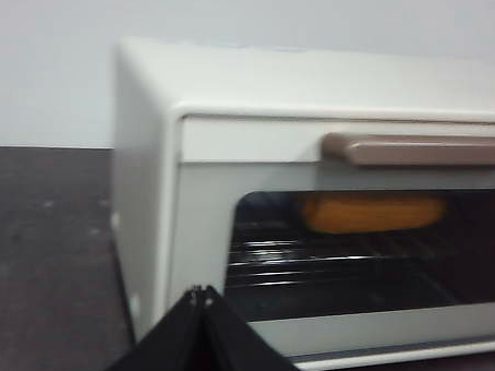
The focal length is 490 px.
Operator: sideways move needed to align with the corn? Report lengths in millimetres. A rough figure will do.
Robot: right: 129
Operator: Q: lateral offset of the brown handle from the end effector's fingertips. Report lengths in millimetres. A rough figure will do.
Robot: right: 111
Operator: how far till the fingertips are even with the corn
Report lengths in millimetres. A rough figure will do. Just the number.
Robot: 243
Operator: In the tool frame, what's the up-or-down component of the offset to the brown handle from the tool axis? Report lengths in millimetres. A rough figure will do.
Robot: up: 11
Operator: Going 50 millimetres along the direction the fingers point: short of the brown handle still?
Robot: yes
